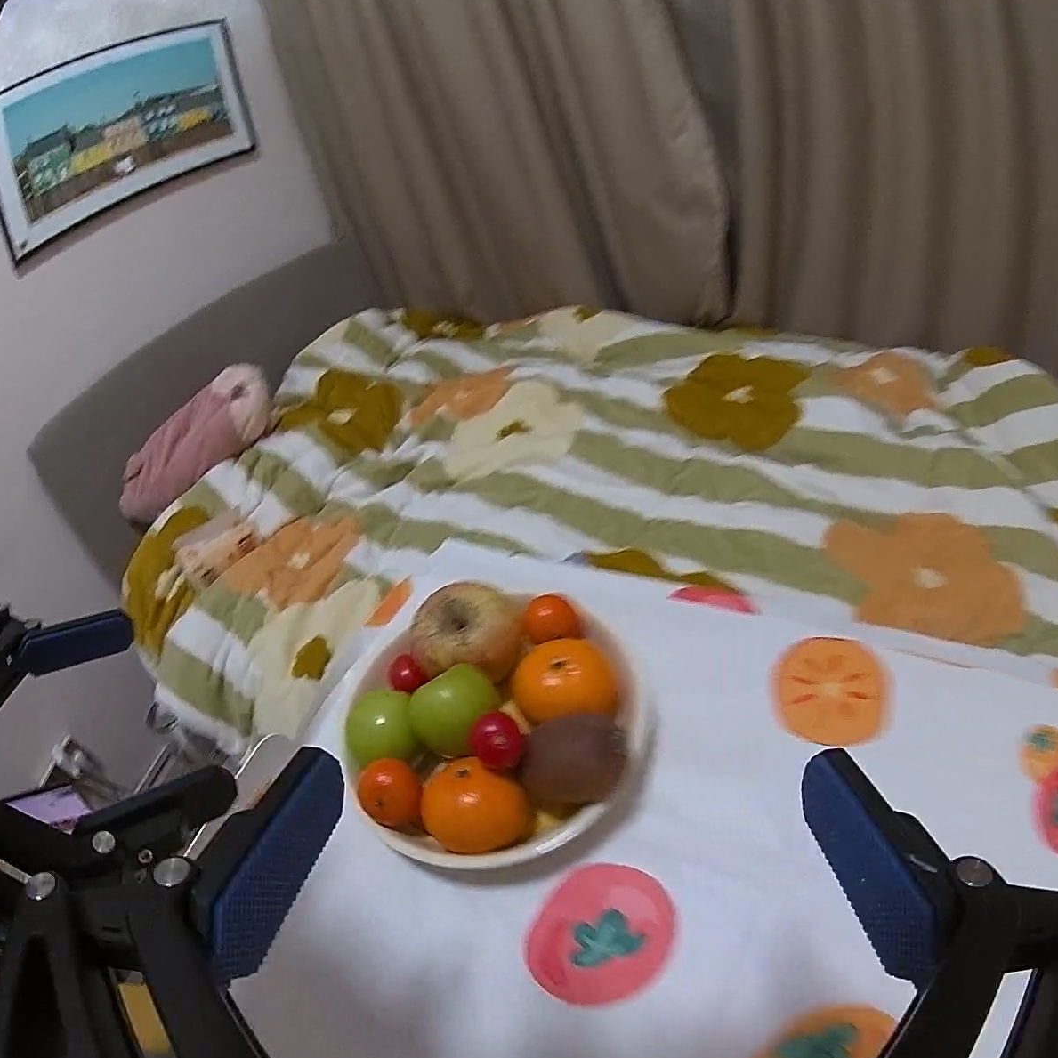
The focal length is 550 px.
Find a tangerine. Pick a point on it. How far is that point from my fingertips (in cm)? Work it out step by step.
Where the fingertips would meet: pixel (571, 750), depth ≈ 12.9 cm
Tangerine: pixel (564, 678), depth ≈ 30.4 cm
Forward = object depth − fingertip depth = 30.4 − 12.9 = 17.5 cm
Right of the fingertips ≈ -0.2 cm
Down from the fingertips ≈ 0.8 cm
Straight-line distance = √(forward² + right² + down²) = √(17.5² + (-0.2)² + 0.8²) = 17.5 cm
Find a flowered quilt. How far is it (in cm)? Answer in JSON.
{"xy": [945, 497], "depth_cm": 62.6}
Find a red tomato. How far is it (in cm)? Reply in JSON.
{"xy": [603, 935], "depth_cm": 24.9}
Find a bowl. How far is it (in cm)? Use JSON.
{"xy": [371, 674], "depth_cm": 36.1}
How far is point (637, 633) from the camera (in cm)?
38.5
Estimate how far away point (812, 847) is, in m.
0.258
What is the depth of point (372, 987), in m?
0.239
